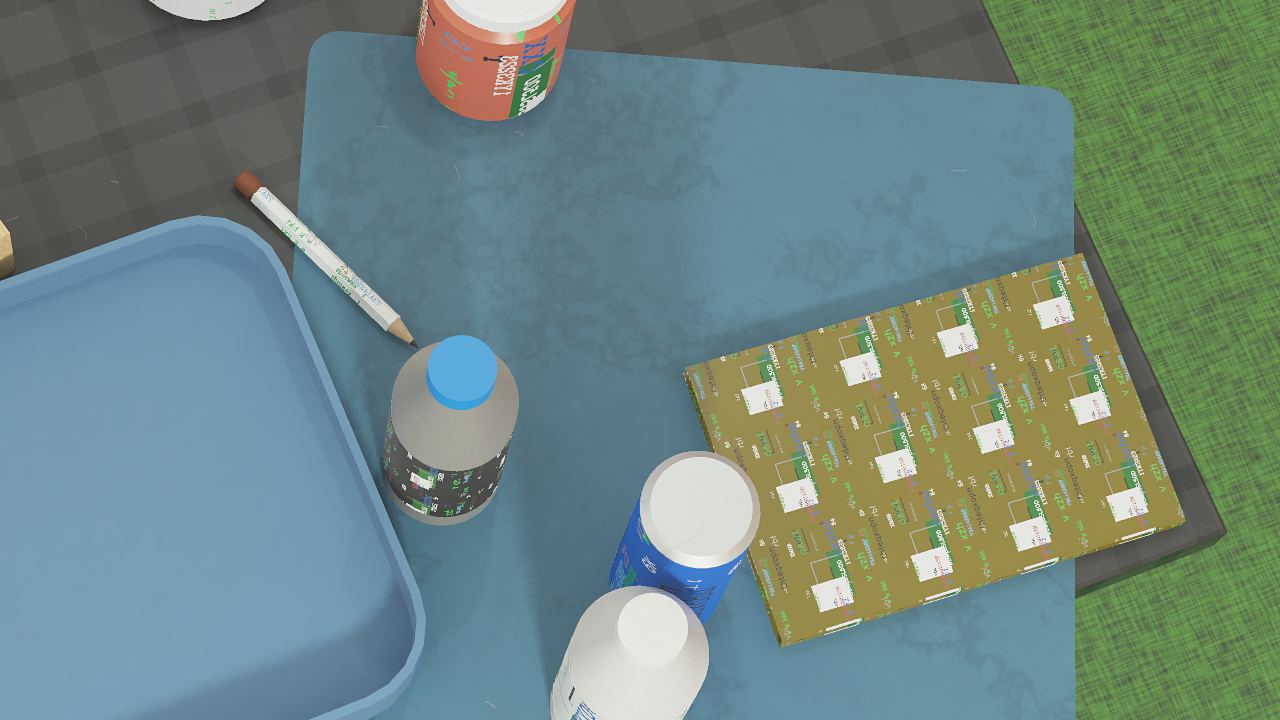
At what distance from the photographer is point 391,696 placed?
1603 millimetres

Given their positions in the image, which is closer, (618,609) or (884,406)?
(618,609)

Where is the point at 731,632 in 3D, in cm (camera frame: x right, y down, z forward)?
(4.3, 12.8, 165.3)

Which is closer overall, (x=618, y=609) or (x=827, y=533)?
(x=618, y=609)

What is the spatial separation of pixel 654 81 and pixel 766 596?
0.267 metres

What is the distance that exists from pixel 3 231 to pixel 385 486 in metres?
0.213

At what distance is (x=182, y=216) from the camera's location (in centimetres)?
168.6

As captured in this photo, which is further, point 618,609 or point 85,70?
point 85,70

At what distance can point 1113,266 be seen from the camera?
8.319ft

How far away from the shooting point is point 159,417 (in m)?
1.651

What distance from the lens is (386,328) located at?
1.673 meters

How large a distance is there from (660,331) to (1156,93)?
0.978 m

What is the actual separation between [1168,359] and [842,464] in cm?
89.0

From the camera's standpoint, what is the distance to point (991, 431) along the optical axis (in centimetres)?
168.8

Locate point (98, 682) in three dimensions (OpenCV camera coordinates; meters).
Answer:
(-0.247, 0.147, 1.608)

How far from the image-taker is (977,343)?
1702mm

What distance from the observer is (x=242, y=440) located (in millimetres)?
1652

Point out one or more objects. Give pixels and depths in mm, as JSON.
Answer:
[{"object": "bottle", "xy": [632, 659], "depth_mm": 1492}, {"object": "can", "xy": [689, 530], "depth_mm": 1526}]
